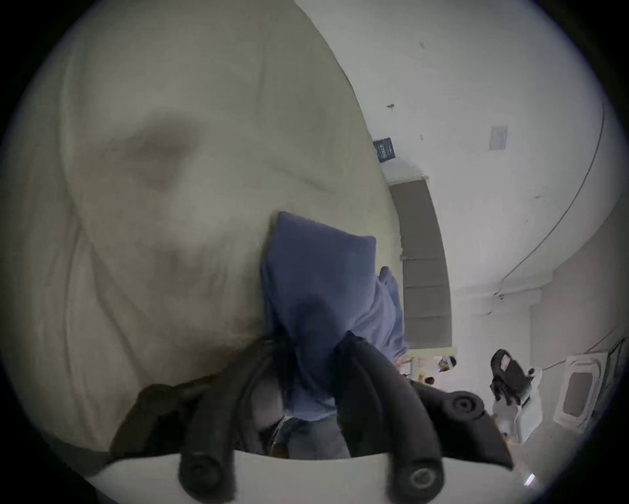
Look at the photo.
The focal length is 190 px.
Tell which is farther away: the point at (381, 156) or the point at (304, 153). point at (381, 156)
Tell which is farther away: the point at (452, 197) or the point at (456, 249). point at (456, 249)
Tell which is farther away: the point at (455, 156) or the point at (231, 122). point at (455, 156)
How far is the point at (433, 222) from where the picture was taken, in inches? 39.1
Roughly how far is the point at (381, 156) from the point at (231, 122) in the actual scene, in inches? 51.9
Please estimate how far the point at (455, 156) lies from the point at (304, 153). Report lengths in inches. 56.8
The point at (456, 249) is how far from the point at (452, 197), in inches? 39.0
